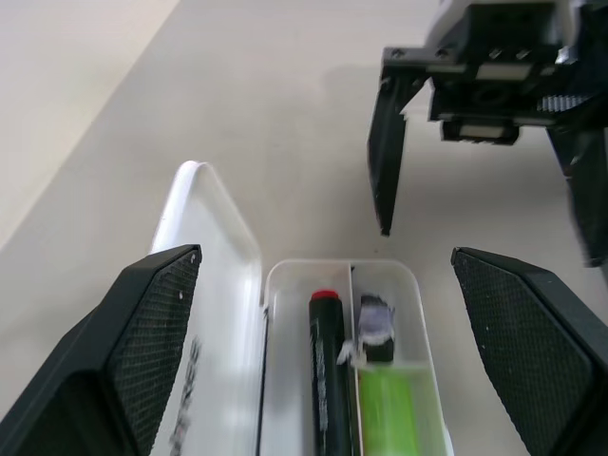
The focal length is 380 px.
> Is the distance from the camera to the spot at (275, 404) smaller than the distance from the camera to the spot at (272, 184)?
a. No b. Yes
b.
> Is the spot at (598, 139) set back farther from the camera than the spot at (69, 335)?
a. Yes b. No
a.
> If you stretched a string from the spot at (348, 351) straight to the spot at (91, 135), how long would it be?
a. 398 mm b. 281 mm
b.
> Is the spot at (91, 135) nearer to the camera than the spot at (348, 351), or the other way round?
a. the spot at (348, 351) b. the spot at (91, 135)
a.
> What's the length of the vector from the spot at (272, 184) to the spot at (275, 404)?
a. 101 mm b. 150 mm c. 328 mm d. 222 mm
b.
